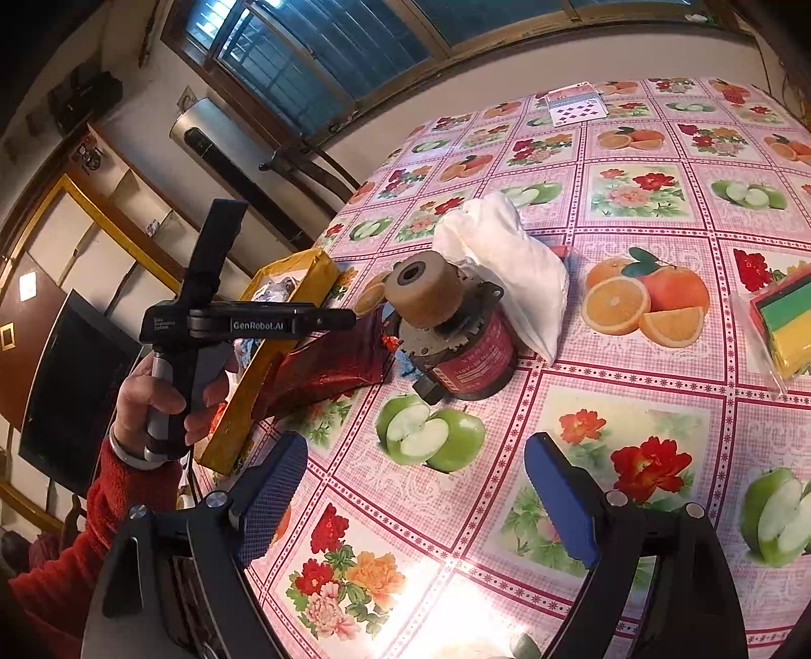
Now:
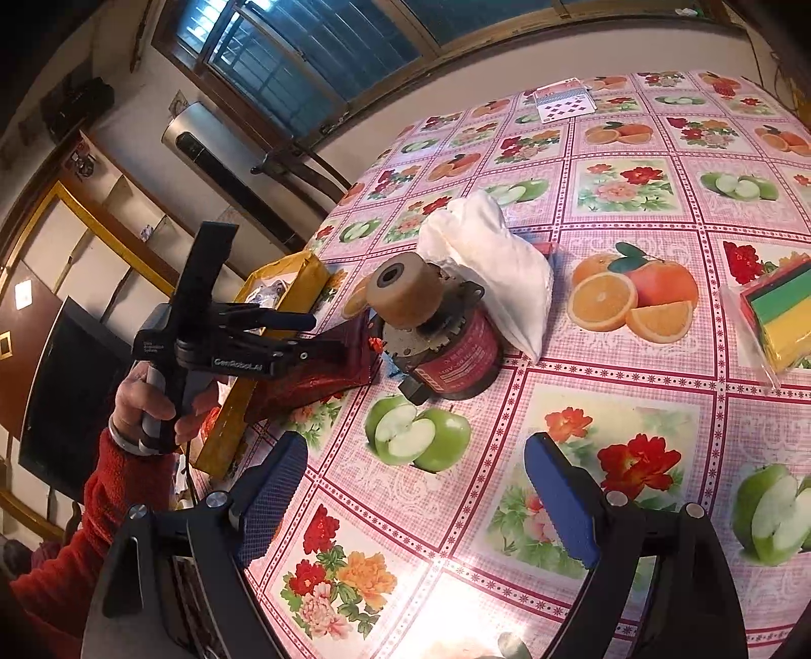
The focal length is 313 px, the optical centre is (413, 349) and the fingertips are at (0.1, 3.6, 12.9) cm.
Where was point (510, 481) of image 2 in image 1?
[524, 482]
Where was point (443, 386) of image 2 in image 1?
[458, 386]
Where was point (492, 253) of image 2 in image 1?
[509, 254]
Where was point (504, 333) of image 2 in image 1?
[520, 335]
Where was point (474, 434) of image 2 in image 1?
[488, 434]
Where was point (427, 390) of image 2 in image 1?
[441, 389]
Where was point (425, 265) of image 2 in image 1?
[446, 264]
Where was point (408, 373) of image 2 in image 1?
[424, 373]
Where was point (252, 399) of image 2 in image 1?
[259, 396]
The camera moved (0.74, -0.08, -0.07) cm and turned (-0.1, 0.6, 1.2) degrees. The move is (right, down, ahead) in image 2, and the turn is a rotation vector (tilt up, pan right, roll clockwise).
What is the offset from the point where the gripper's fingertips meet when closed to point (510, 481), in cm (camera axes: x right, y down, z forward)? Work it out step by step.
Match in image 1: (524, 482)
Lens distortion: too large to triangulate
Depth by eye ≈ 14.8 cm
Right of the camera ≈ 5.1 cm
Down from the camera ≈ 7.0 cm
Offset = (right, down, depth) − fingertips = (5.1, 7.0, 14.8) − (0.1, 3.6, 12.9) = (5.0, 3.4, 1.9) cm
Is that point where the fingertips would close? no
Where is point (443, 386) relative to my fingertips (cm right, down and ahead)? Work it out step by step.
Match in image 1: (458, 386)
Lens distortion: too large to triangulate
Depth by eye ≈ 18.1 cm
Right of the camera = (x − centre x) × depth ÷ focal length = (443 − 413) × 18.1 ÷ 313 = 1.7 cm
Down from the camera = (y − centre y) × depth ÷ focal length = (386 − 349) × 18.1 ÷ 313 = 2.1 cm
Offset = (right, down, depth) − fingertips = (1.7, 2.1, 18.1) − (0.1, 3.6, 12.9) = (1.6, -1.5, 5.2) cm
Is that point where the fingertips would close? no
